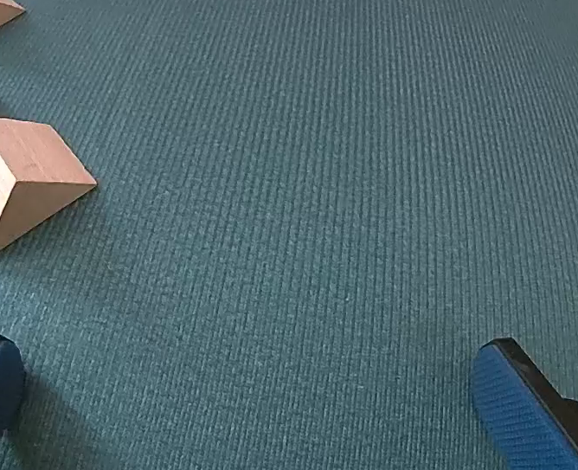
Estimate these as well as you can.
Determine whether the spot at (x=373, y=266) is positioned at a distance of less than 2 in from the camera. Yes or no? no
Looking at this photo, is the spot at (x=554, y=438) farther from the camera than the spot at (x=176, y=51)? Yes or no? no
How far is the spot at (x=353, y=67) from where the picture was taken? 6.7 in
